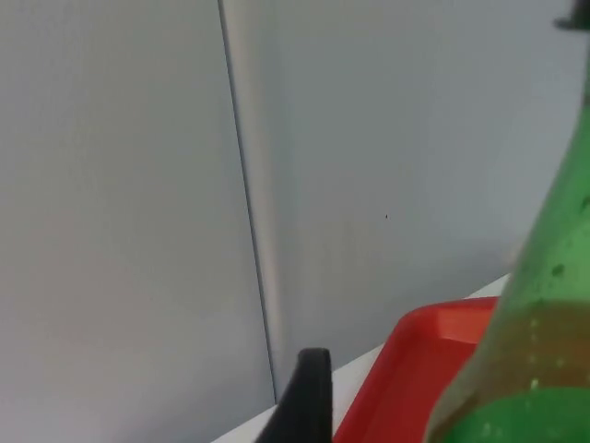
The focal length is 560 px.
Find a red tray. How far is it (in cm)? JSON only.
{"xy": [433, 341], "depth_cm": 38.4}
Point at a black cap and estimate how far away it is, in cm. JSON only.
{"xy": [568, 23], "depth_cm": 47.3}
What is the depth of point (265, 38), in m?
0.303
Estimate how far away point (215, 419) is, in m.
0.359
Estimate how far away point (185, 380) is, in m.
0.339
